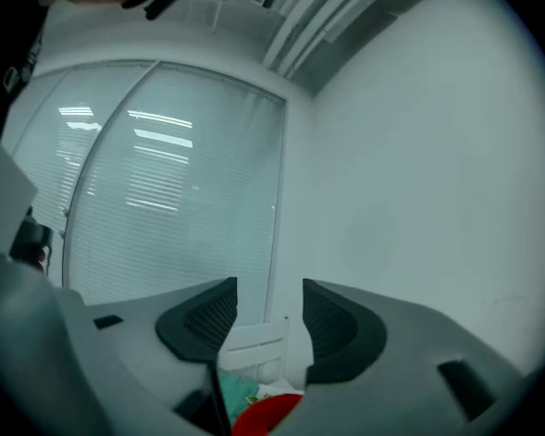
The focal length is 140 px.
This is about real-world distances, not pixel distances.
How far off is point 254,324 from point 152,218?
27.30 inches

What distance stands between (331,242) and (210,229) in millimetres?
637

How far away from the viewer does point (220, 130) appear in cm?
69.8

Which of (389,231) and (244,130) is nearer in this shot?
(389,231)

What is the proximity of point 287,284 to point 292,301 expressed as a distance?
108 millimetres

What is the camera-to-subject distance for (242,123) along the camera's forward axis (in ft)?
2.538

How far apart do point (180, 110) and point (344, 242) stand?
46.60 inches

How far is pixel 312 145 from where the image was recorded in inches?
38.36

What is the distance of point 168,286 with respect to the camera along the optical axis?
48.8cm

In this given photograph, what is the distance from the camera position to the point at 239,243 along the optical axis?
65.7cm

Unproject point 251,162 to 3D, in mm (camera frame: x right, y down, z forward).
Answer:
(-120, -317, 754)

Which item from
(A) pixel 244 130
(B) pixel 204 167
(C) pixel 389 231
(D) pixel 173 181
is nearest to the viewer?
(C) pixel 389 231

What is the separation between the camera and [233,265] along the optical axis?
629 mm

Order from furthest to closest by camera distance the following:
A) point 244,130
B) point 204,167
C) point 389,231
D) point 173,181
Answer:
1. point 244,130
2. point 204,167
3. point 173,181
4. point 389,231

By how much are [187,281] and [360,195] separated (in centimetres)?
91.0

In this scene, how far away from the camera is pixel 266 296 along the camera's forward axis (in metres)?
0.662

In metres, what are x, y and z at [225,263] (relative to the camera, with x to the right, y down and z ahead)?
(-0.219, 0.213, 0.613)

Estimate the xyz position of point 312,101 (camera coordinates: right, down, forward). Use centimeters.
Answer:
(40.9, -116.1, 112.0)

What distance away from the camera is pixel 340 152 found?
77.2cm

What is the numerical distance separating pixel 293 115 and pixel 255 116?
1.073 feet

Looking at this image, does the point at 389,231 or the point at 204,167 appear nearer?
the point at 389,231

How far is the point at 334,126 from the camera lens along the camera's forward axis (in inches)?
33.11
